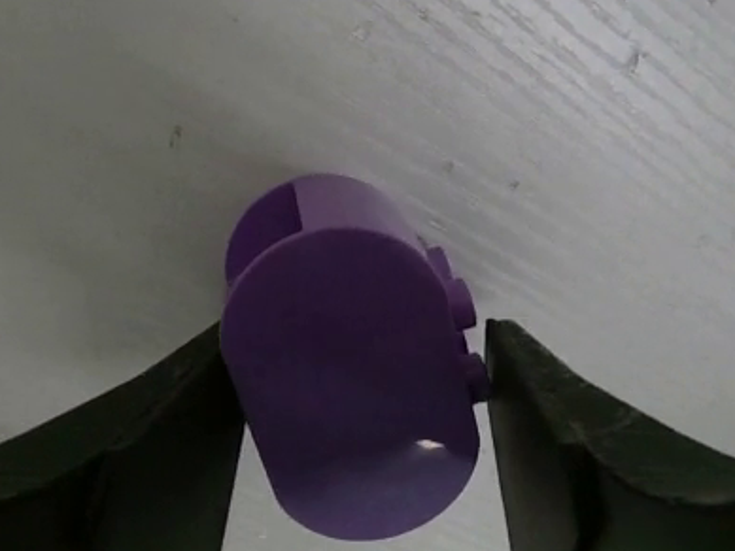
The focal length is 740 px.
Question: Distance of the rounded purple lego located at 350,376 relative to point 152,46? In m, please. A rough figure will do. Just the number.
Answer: 0.07

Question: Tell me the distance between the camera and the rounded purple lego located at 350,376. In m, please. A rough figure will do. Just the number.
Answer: 0.12

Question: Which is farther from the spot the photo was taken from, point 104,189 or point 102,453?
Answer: point 104,189

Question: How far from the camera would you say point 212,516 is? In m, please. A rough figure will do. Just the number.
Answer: 0.12

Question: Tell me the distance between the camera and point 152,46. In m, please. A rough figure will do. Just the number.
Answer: 0.13

